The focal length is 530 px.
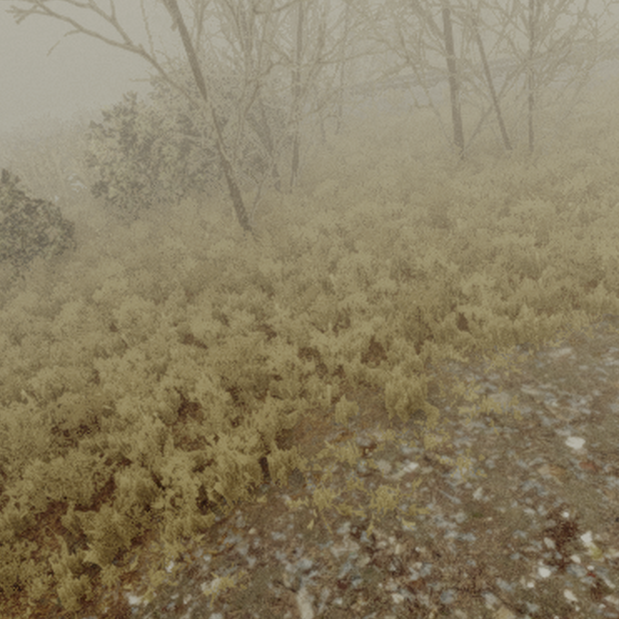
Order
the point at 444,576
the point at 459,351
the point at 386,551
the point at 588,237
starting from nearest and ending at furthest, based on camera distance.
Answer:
the point at 444,576
the point at 386,551
the point at 459,351
the point at 588,237

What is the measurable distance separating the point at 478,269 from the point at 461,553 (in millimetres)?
4272

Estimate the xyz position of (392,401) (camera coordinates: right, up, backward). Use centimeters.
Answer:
(88, -99, -580)

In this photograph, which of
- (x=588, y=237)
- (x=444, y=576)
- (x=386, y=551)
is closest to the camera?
(x=444, y=576)

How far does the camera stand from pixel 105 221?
526 inches

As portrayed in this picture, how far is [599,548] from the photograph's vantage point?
4197 mm

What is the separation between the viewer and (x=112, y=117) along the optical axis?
12.9 meters

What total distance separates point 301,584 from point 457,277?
4.40 m

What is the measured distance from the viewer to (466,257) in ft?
26.2

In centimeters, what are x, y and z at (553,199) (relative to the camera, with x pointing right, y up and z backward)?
(393, 179, -898)

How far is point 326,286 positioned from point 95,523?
4.99 metres

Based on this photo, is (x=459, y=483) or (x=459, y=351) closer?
(x=459, y=483)

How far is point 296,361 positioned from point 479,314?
2.30 metres

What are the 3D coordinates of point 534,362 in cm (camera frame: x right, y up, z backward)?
(253, -61, -620)

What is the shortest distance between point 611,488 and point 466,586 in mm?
1566

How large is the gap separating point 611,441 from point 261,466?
3340 mm

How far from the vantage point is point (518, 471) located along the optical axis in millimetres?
4946

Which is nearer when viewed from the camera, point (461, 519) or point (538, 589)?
point (538, 589)

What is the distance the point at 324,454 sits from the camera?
5.52 meters

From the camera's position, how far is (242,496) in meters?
5.17

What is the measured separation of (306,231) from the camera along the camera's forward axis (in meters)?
9.69

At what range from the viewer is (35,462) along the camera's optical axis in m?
5.45

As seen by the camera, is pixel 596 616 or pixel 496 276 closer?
pixel 596 616
